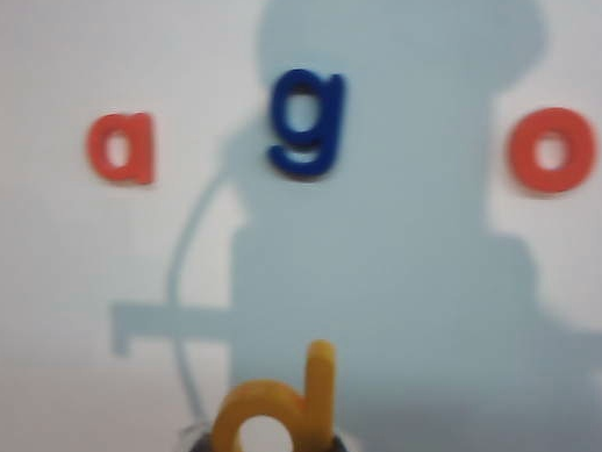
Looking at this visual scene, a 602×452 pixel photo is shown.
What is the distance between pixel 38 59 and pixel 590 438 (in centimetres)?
21.7

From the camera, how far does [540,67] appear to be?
0.154m

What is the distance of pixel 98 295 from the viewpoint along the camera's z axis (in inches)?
7.37

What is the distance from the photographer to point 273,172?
171mm

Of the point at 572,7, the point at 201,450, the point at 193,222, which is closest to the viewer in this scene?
the point at 201,450

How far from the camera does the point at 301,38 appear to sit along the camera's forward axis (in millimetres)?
164

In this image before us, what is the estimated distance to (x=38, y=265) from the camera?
19.0 cm

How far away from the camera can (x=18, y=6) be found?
0.178 metres

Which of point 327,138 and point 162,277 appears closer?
point 327,138

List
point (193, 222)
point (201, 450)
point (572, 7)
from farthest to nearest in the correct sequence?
1. point (193, 222)
2. point (572, 7)
3. point (201, 450)

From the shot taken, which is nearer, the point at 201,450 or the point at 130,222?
the point at 201,450

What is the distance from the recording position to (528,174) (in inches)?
6.08

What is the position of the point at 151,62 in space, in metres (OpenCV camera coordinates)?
(-0.048, -0.052, 0.173)

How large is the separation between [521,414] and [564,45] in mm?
114

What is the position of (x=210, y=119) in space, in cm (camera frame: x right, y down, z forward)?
(-2.9, -3.4, 17.2)

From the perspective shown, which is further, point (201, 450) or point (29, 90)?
point (29, 90)

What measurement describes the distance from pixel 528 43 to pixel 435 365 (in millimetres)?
102

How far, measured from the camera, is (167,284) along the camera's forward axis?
18.2 cm

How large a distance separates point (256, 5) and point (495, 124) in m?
0.081

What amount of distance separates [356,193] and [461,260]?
0.129 feet

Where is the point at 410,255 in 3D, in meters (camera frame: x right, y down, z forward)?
(0.035, 0.009, 0.167)

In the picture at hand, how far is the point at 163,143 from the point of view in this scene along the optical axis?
0.577ft
